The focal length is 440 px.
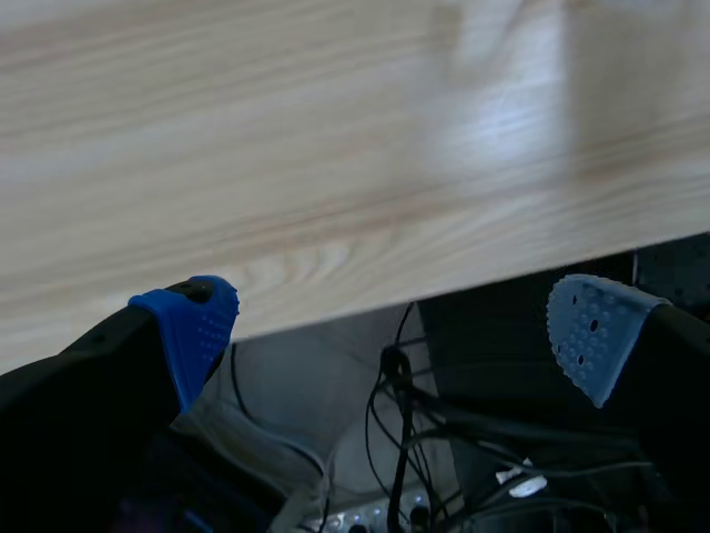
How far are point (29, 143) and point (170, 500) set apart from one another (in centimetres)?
72.4

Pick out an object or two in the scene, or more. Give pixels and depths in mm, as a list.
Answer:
- table (333, 200): 218 mm

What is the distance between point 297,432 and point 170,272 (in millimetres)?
788

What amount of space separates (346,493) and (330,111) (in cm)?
87.0

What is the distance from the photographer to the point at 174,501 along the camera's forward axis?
767 millimetres

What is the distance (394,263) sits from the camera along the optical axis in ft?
0.693

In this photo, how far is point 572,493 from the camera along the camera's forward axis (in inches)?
14.50

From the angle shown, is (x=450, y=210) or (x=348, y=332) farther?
(x=348, y=332)

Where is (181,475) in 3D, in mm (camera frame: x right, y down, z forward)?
(-340, 385, 832)

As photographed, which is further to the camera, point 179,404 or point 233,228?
point 233,228

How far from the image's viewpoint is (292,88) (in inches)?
8.97

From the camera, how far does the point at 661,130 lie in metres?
0.207

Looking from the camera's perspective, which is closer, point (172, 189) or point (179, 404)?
point (179, 404)

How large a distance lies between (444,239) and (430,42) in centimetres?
10.4

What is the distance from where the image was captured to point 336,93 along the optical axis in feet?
0.738

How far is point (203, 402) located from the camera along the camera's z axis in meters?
0.960

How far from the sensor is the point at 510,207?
209mm

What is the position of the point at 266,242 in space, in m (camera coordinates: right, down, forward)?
(-0.046, -0.016, 0.219)
